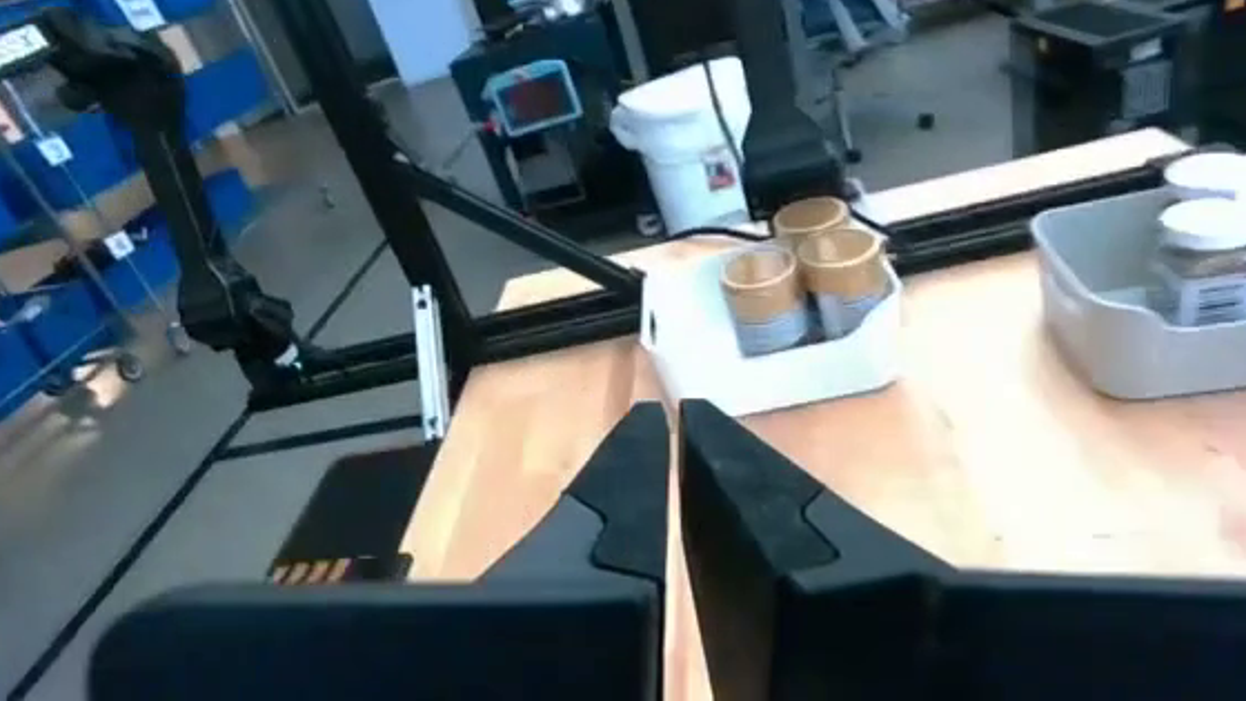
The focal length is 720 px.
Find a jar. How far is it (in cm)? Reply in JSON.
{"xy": [1209, 263], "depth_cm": 42.7}
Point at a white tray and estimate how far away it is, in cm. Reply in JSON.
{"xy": [839, 368], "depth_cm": 54.3}
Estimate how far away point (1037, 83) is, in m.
2.293
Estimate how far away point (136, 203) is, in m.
3.569
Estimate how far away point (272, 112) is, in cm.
495.0
